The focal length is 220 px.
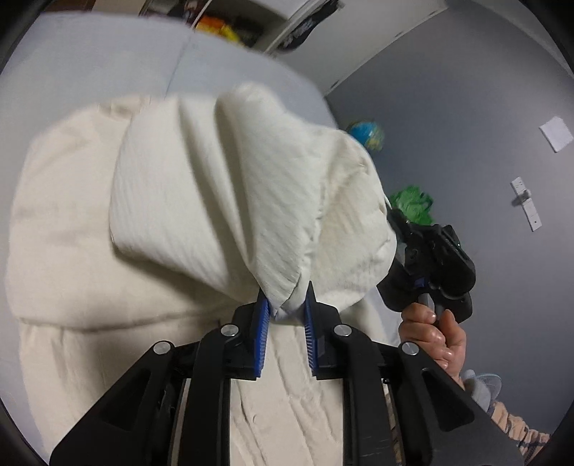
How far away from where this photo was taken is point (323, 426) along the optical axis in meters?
0.23

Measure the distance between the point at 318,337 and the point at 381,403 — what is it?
39mm

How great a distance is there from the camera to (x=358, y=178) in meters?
0.14

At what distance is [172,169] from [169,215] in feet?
0.11

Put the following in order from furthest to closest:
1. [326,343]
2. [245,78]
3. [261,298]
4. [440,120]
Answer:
[440,120] → [245,78] → [261,298] → [326,343]

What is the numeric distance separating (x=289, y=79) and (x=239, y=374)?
3.032ft

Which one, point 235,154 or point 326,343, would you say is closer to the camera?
point 326,343

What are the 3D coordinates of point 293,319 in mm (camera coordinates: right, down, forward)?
(4, 42, 109)

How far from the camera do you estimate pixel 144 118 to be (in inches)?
5.43

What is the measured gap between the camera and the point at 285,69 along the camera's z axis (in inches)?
28.92

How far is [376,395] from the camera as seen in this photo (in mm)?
48

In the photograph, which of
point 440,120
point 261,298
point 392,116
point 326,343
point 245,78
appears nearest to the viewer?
point 326,343

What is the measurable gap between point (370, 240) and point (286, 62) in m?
2.21

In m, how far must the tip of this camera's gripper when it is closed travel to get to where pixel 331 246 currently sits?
0.04

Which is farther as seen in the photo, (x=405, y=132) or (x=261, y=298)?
(x=405, y=132)

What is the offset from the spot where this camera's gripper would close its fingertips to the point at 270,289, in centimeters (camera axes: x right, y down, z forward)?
(-0.7, -1.0, -2.5)

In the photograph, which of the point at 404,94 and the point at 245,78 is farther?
the point at 404,94

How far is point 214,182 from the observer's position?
5.11 inches

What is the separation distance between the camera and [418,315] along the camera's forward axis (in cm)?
19.7

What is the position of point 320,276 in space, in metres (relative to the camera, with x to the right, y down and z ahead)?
(0.021, 0.024, 0.133)

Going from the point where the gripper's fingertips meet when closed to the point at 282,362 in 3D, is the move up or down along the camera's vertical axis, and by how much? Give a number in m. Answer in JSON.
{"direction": "down", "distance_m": 0.119}

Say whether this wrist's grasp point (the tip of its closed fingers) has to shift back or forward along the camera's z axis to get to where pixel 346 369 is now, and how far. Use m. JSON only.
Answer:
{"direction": "back", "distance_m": 0.067}

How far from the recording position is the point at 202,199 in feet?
0.45

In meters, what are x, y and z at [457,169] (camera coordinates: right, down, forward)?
(1.200, -0.484, 1.160)

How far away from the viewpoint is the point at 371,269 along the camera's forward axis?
144 mm

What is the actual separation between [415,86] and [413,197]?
3.470ft

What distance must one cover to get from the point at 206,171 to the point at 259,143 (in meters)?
0.04
